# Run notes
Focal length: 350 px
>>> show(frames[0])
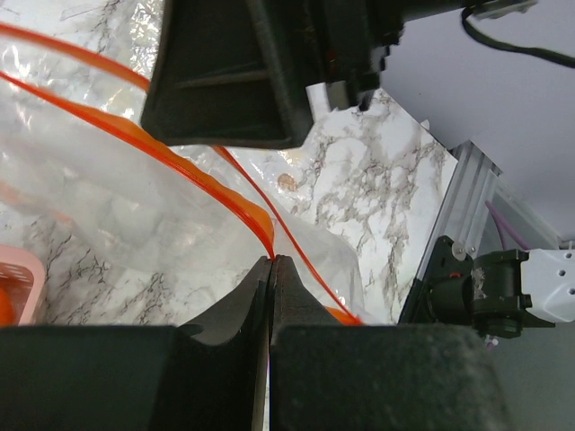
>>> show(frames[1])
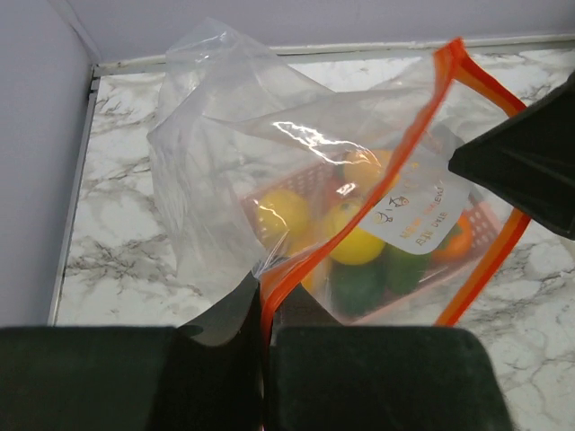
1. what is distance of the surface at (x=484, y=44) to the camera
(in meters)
0.619 meters
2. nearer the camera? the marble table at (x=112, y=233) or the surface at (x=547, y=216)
the surface at (x=547, y=216)
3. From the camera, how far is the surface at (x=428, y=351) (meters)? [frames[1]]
0.032 meters
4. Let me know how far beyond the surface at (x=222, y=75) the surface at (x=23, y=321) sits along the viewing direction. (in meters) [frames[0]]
0.102 meters
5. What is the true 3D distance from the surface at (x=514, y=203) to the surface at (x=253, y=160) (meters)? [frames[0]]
0.499 meters
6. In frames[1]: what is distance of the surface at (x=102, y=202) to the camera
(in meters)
0.563 meters
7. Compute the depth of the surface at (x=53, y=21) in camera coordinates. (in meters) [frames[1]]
0.563 meters
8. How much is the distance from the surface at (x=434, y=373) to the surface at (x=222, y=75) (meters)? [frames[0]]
0.111 meters
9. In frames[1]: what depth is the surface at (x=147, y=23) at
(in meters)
0.594 meters
